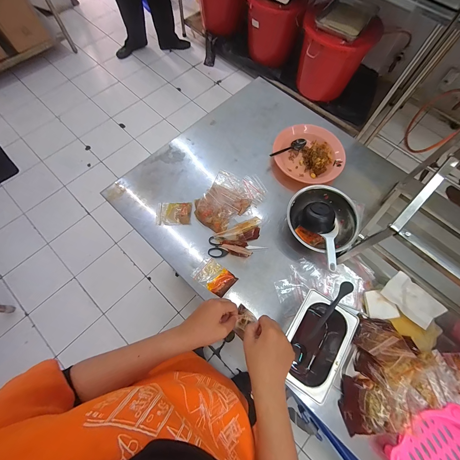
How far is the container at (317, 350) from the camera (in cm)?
49.4
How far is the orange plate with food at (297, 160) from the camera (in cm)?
69.4
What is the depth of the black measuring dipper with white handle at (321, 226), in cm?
57.5
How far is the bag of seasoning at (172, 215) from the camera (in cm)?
63.9
